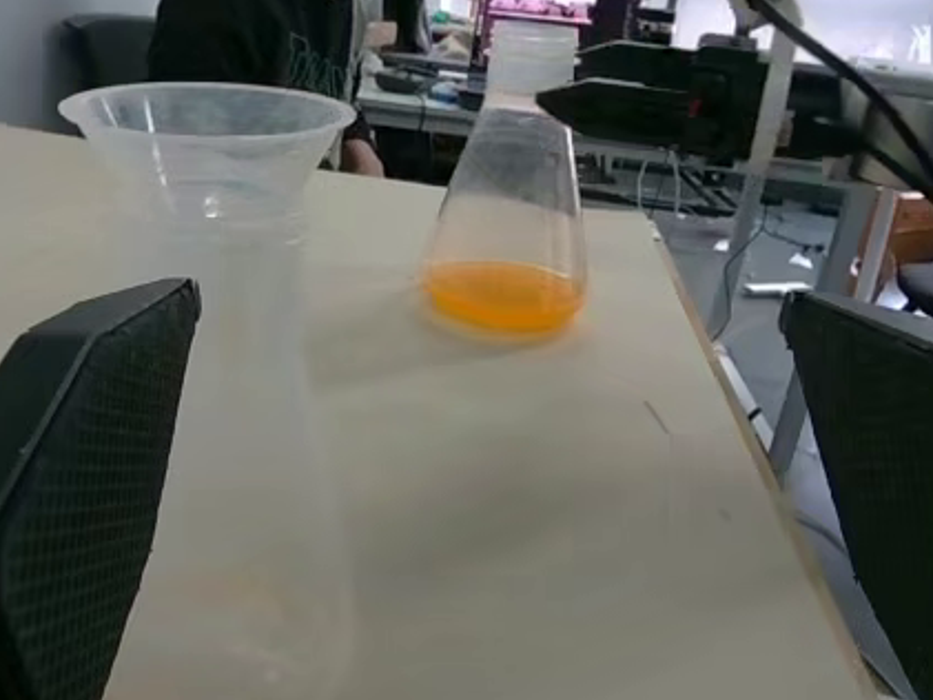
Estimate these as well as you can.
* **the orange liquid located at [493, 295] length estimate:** 80 mm
